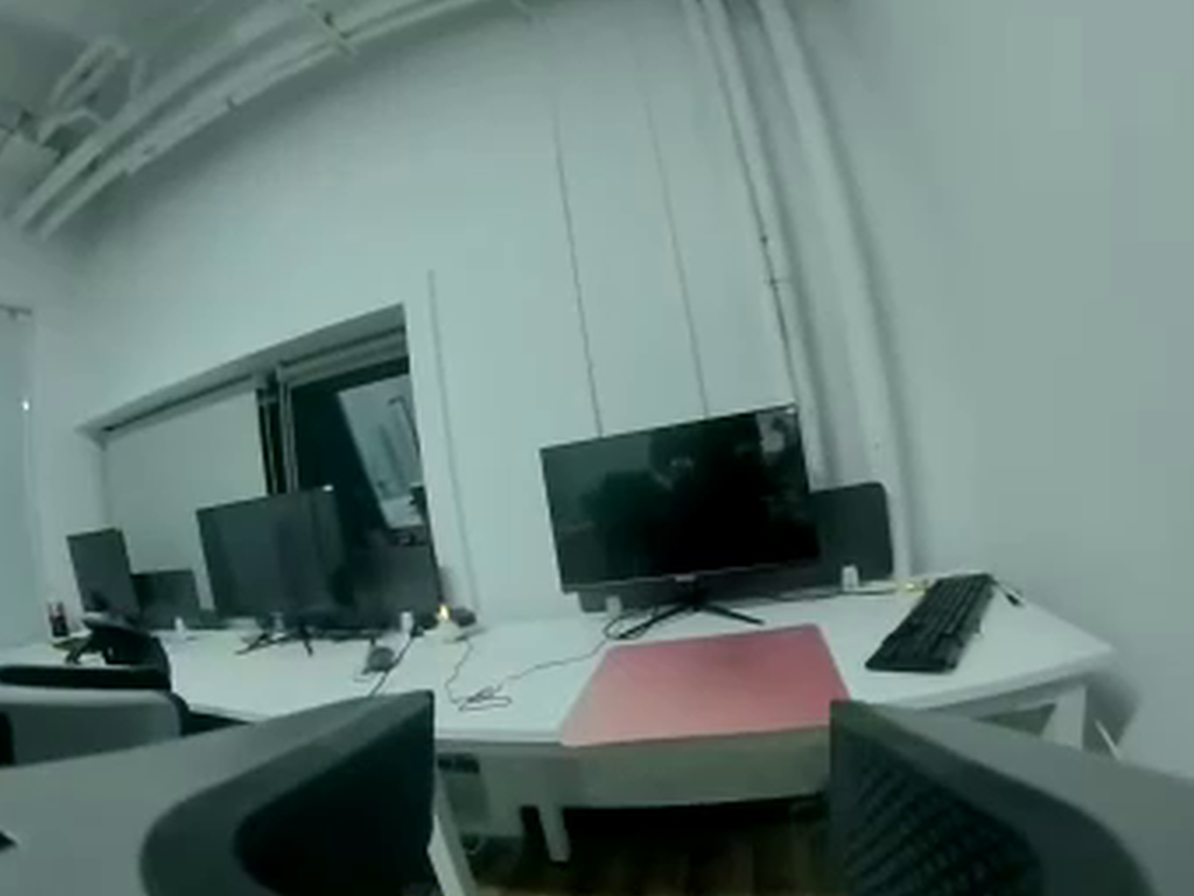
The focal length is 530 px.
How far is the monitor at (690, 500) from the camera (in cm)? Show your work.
True size ≈ 62.0 cm
Edge pixels: (550, 522), (806, 482)
Size in the image = sqrt((806 - 550)^2 + (522 - 482)^2) = 259 px
Depth = focal length * true size / size in the image = 530 * 62.0 / 259 = 126.9 cm
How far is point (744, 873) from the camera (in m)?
1.241
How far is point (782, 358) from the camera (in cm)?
133.0
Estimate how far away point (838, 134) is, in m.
1.354
